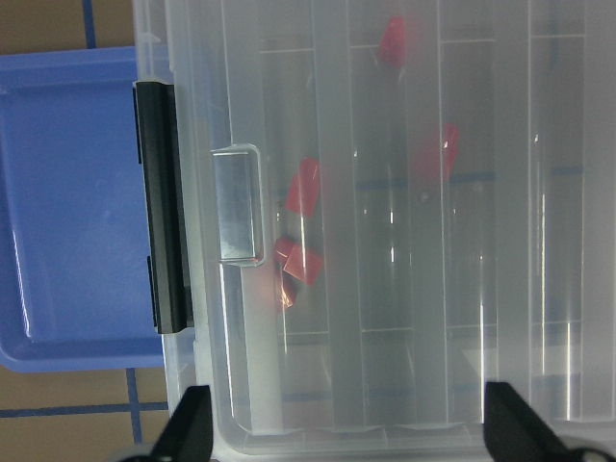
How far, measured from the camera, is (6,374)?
1.657 ft

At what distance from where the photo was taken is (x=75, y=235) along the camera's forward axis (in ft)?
1.59

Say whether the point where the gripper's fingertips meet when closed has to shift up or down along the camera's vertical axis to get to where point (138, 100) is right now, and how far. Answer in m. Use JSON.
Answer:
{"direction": "up", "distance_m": 0.144}

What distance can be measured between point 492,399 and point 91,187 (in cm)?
45.8

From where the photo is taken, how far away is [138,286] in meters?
0.49

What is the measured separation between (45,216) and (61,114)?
0.11m

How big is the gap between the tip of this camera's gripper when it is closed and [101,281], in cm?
40.8

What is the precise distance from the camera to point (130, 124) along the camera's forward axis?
0.47m

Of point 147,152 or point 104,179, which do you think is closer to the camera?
point 147,152

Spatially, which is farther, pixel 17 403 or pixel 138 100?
pixel 17 403

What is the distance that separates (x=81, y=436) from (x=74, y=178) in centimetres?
29.6

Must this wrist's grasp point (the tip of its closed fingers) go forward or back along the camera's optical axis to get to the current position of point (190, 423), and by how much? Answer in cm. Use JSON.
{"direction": "back", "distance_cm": 3.8}

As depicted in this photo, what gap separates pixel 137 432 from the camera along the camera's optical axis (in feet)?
1.68

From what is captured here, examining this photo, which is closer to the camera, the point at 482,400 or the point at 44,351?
the point at 482,400

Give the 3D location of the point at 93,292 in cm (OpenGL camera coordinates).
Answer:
(-23.8, -6.5, -49.1)

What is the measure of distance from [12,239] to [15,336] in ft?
0.35

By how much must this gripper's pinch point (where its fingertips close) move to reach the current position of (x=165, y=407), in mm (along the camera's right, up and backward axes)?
(-178, -142, -348)

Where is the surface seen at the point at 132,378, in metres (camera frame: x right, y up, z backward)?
(-0.201, -0.164, -0.503)

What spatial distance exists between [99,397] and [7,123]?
31.6cm

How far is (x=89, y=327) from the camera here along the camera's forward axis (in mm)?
496

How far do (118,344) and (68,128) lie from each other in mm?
238

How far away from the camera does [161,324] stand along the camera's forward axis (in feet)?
1.00

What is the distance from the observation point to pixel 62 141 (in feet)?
1.55

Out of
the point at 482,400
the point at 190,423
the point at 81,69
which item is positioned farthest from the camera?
the point at 81,69

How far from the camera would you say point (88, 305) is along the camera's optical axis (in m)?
0.49

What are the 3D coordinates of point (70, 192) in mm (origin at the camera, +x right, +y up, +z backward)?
(-258, 44, -479)

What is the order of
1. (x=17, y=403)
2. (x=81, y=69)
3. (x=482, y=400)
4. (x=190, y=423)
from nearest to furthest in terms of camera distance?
(x=190, y=423)
(x=482, y=400)
(x=81, y=69)
(x=17, y=403)
